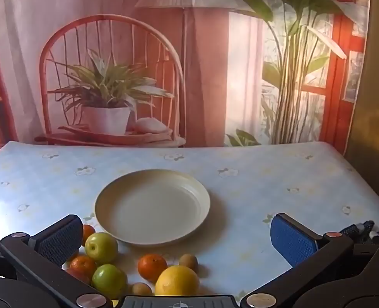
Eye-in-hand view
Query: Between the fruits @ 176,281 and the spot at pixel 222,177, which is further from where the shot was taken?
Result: The more distant is the spot at pixel 222,177.
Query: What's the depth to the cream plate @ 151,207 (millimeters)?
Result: Roughly 521 mm.
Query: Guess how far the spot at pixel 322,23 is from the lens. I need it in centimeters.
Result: The camera is 64.0 cm from the spot at pixel 322,23.
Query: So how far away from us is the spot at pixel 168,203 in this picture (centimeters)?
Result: Depth: 53.2 cm.
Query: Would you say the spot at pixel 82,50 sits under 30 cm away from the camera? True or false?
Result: False
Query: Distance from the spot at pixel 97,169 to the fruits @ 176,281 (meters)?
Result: Approximately 0.393 m.
